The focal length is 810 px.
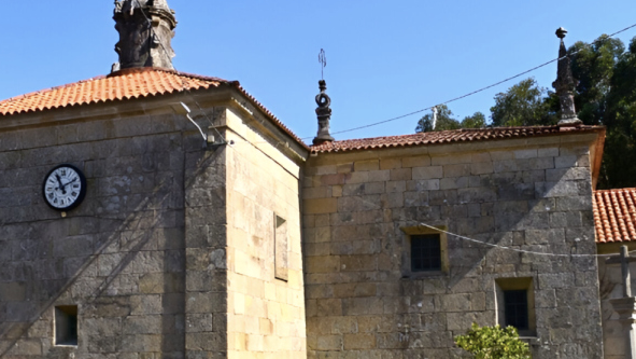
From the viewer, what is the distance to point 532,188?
1475 centimetres

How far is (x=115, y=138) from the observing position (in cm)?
1293

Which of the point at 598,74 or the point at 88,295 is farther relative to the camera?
the point at 598,74

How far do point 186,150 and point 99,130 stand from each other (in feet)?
5.31

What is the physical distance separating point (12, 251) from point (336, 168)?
6095 millimetres

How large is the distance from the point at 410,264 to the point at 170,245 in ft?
16.1

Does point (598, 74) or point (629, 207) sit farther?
point (598, 74)

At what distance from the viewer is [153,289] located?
1216 centimetres

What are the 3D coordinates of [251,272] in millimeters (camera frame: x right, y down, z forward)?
(-1047, 1452, 12726)

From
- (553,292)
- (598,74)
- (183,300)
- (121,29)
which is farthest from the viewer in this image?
(598,74)

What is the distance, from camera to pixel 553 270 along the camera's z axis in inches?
564

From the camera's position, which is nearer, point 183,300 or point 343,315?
point 183,300

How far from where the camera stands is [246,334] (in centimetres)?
1222

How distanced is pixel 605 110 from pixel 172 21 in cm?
2246

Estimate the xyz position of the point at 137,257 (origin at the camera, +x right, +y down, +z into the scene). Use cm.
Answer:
(-276, 118, 1237)

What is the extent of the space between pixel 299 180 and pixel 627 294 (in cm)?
719

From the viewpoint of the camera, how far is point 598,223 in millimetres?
15344

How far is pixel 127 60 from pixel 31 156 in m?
4.56

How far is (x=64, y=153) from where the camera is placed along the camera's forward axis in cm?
1317

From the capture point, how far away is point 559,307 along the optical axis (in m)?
14.2

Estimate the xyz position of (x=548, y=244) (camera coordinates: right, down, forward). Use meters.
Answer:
(4.08, 1.15, 14.46)

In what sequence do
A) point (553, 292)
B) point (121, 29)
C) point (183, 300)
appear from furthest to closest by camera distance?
point (121, 29), point (553, 292), point (183, 300)

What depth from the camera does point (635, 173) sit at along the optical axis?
3037 cm
